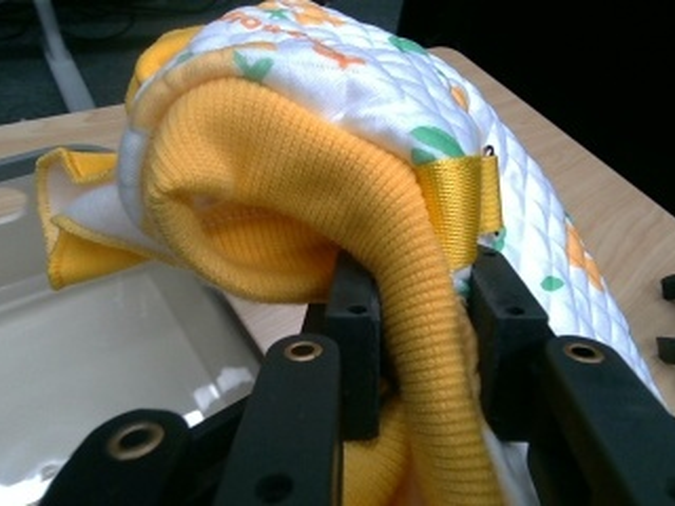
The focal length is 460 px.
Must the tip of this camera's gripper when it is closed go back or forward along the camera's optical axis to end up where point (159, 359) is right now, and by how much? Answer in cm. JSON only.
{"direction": "forward", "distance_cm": 16.8}

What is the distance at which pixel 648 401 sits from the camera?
2.26 inches

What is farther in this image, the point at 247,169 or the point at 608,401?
the point at 247,169

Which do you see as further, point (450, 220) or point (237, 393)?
point (237, 393)

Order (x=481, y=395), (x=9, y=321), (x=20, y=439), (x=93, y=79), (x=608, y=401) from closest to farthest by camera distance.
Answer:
(x=608, y=401), (x=481, y=395), (x=20, y=439), (x=9, y=321), (x=93, y=79)

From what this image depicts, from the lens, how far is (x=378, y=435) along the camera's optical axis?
0.266ft

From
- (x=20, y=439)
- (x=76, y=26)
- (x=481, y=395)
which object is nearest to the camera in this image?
(x=481, y=395)

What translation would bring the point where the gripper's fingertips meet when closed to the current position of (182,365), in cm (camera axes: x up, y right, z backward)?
(-6.1, -11.1, -16.8)

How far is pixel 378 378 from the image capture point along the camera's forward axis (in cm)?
7.9

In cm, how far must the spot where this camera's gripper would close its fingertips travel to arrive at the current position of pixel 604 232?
40.3

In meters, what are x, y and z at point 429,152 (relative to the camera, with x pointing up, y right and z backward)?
(0.019, 0.017, -0.084)

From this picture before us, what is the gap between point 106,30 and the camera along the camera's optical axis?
1642mm

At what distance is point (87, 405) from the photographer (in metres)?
0.254

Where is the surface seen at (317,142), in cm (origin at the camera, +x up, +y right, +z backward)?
(2.0, -0.3, -8.3)

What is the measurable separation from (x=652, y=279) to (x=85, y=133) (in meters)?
0.510

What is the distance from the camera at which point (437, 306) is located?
81mm

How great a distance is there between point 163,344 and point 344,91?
0.243 m

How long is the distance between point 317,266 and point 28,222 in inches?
9.48

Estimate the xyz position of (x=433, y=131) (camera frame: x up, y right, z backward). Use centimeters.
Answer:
(2.3, 1.8, -8.5)

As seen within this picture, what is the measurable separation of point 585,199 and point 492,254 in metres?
0.432

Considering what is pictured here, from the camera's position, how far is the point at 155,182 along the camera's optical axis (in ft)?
0.281

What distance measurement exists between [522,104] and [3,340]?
0.562 meters

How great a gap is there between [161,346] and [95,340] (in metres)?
0.036

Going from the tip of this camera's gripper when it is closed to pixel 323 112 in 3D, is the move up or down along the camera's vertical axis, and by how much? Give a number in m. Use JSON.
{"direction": "up", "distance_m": 0.033}

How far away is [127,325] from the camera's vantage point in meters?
0.288

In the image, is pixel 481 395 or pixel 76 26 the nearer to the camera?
pixel 481 395

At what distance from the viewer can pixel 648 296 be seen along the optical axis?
1.265 feet
